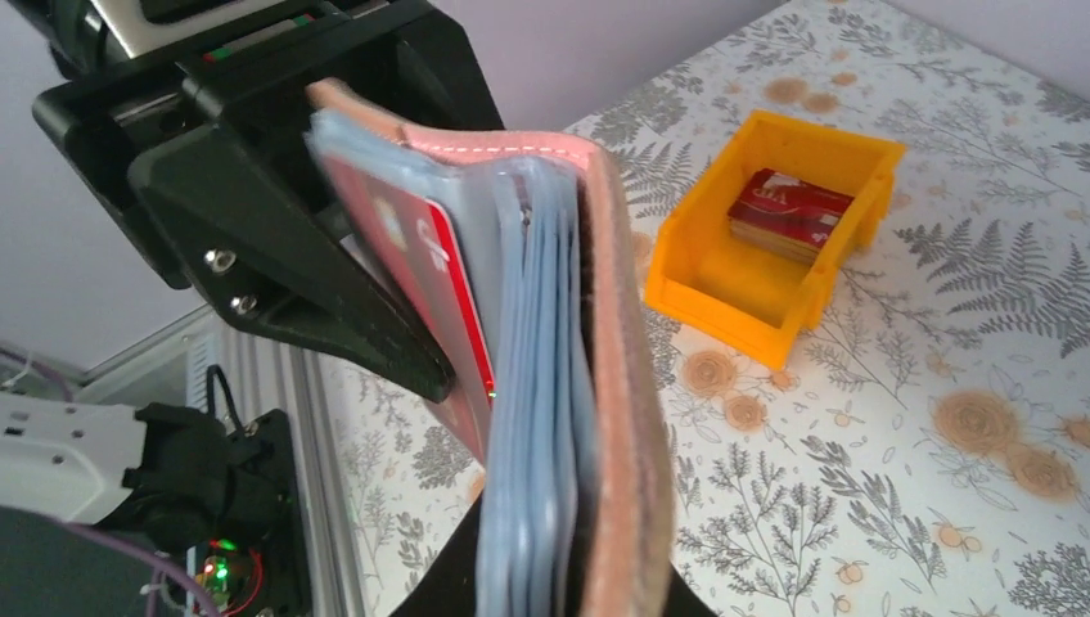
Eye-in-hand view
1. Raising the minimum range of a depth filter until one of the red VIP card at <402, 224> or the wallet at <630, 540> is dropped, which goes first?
The wallet.
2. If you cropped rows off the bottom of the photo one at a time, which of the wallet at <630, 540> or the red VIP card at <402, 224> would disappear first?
The wallet.
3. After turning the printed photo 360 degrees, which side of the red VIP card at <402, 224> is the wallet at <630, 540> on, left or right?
Right.
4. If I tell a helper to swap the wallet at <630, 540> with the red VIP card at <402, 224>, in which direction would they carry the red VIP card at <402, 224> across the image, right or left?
Right.
